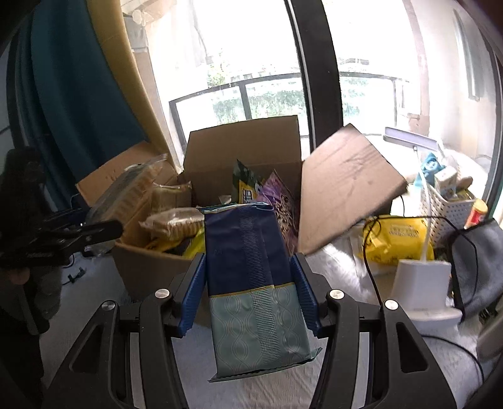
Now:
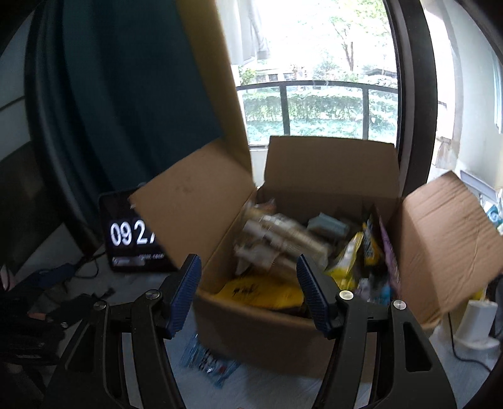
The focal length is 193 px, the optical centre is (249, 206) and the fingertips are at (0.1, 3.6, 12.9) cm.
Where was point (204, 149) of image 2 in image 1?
[130, 150]
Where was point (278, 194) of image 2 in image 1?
[193, 176]
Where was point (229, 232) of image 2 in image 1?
[144, 207]
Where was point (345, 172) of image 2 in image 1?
[247, 148]
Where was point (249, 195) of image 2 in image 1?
[168, 180]
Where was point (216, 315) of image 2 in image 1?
[124, 257]
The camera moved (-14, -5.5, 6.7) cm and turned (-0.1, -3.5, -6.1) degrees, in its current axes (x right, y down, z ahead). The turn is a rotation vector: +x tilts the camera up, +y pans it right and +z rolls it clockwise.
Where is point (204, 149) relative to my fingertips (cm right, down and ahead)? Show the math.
Match in image 1: (130, 150)
Lens distortion: too large to triangulate
Depth ~ 27.0 cm
Right of the camera ~ -6.5 cm
Down from the camera ~ -8.4 cm
From the fingertips = (right, down, depth) - fingertips = (-6.5, -8.4, 27.0) - (0.1, 3.6, 12.9) = (-6.6, -12.0, 14.1) cm
Between the fingers? no
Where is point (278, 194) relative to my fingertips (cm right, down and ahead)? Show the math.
Match in image 1: (193, 176)
Lens distortion: small
Corrected for the turn = (193, 176) rotated by (0.1, 3.5, 6.1) degrees = (209, 171)
Disparity in x = 209 - 278 = -69 px
Pixels from centre = 209 - 249 = -40 px
Depth = (focal length * move right - pixels from centre * move ahead) / disparity = (193 * (-14) - (-40) * 6.7) / (-69) = (-2702 - (-268)) / (-69) = -2434 / (-69) = 35.3 cm
Right of the camera = (x - centre x) * depth / focal length = (278 - 249) * 35.3 / 193 = 5.3 cm
Down from the camera = (y - centre y) * depth / focal length = (194 - 206) * 35.3 / 193 = -2.2 cm
From the fingertips = (right, down, depth) - fingertips = (5.3, -2.2, 35.3) - (0.1, 3.6, 12.9) = (5.2, -5.8, 22.4) cm
Between the fingers? no
